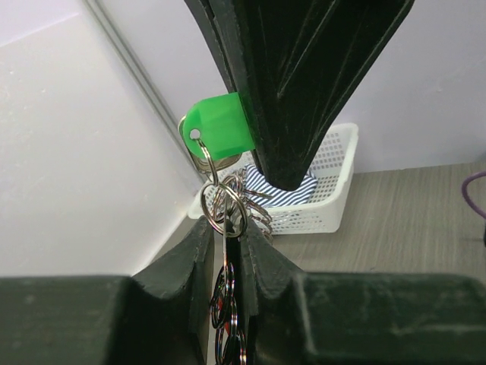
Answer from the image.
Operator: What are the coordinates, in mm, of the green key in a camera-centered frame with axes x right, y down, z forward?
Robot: (-6, -23, 114)
